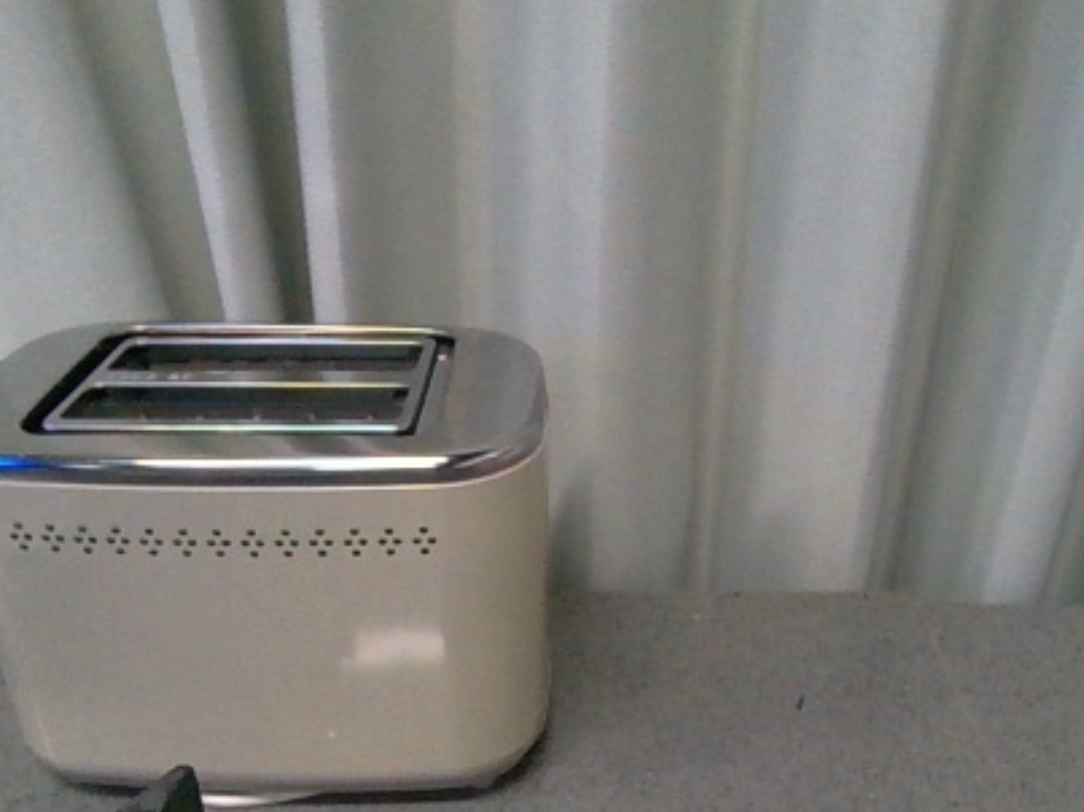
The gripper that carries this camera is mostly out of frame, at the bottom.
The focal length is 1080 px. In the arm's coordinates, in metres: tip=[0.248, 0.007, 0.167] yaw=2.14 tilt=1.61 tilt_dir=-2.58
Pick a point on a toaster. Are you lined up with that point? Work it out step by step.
Toaster: pixel (259, 544)
Going straight down, the gripper lands: below the picture
Error right in the picture ~ -0.120 m
Error up in the picture ~ 0.297 m
Picture right, in the arm's axes = (cos(yaw), sin(yaw)) = (cos(2.14), sin(2.14)) = (-0.539, 0.842)
Picture up, in the arm's axes = (-sin(yaw), cos(yaw)) = (-0.842, -0.539)
Move = error right * picture right + error up * picture up = -0.120 * (-0.539, 0.842) + 0.297 * (-0.842, -0.539) = (-0.185, -0.261) m
Target = tip + move = (0.248, 0.007) + (-0.185, -0.261) = (0.063, -0.254) m
Length of the move = sqrt((-0.185)**2 + (-0.261)**2) = 0.320 m
Lined up (within 0.02 m)? 0.320 >= 0.02, so no
